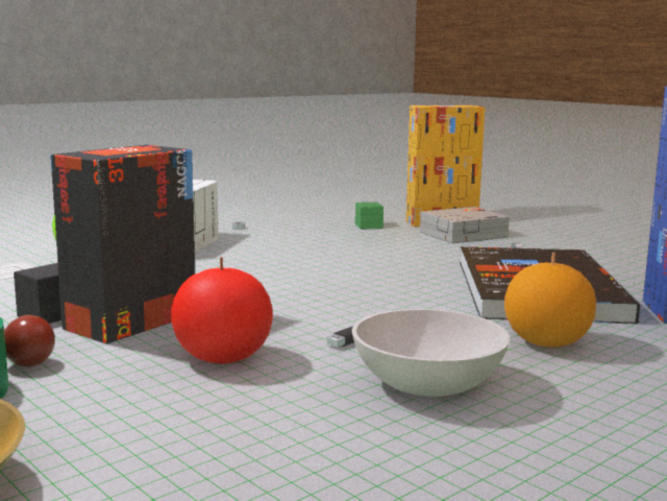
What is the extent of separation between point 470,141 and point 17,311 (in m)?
0.657

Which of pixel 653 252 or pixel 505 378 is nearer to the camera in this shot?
pixel 505 378

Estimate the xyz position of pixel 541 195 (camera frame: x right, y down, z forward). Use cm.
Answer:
(36.5, -9.6, 143.3)

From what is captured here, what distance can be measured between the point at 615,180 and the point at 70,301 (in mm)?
1237

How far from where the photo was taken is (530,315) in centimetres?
65.6

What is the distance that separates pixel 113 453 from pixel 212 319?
0.136 m

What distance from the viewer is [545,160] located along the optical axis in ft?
6.333

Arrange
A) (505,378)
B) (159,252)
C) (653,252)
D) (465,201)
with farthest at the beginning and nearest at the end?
(465,201) > (653,252) > (159,252) > (505,378)

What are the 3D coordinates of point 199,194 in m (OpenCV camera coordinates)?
(-0.162, -0.067, 0.985)

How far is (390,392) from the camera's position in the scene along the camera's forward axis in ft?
1.923

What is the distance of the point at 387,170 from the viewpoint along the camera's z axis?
1718mm

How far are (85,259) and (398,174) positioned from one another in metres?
1.058

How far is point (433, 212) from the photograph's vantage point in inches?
43.64

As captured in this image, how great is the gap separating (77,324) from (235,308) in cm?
17.2

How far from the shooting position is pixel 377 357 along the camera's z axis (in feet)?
1.833

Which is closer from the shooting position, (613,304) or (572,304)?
(572,304)

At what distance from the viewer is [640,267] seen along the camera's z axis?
948 millimetres

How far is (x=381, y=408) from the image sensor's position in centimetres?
56.0

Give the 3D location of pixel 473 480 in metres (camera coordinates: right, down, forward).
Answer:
(0.080, 0.131, 0.466)

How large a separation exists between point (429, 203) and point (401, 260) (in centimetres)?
20.7

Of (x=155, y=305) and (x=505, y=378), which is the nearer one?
(x=505, y=378)

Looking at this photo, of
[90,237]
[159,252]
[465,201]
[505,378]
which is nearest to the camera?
[505,378]

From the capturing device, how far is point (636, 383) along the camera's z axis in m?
0.609
